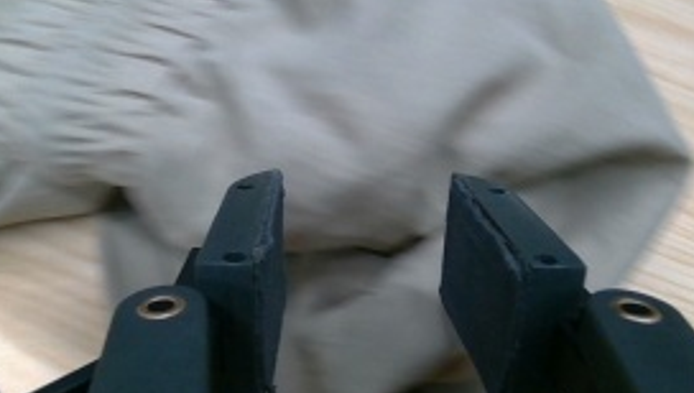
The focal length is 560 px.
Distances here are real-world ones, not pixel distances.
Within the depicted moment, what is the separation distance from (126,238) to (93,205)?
3.1 cm

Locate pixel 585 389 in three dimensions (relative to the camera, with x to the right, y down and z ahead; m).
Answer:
(0.030, 0.024, 0.071)

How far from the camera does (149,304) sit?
0.230 feet

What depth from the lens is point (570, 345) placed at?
2.93 inches

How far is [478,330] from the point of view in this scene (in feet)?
0.29

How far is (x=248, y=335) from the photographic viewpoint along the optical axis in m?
0.07

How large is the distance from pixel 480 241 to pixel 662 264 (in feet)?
0.47

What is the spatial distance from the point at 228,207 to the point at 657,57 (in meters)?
0.25

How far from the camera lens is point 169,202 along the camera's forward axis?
15.7cm

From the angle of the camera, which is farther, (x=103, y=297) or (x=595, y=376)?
(x=103, y=297)

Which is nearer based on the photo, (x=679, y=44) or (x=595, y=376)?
(x=595, y=376)

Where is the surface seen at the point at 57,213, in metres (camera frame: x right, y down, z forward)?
(-0.100, 0.006, 0.186)

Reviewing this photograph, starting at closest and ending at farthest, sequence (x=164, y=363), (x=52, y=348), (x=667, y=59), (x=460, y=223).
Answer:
(x=164, y=363) < (x=460, y=223) < (x=52, y=348) < (x=667, y=59)

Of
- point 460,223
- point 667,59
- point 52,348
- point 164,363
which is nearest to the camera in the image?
point 164,363

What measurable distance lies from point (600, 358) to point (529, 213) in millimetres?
29

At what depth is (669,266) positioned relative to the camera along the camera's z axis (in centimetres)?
19.9

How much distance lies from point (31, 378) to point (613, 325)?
15.8 cm

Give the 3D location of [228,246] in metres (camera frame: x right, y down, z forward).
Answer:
(-0.017, 0.007, 0.078)

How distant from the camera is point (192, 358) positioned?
0.06 meters

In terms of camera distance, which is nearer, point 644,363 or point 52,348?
point 644,363

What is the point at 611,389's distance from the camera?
0.06 metres

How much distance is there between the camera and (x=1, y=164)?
6.87 inches
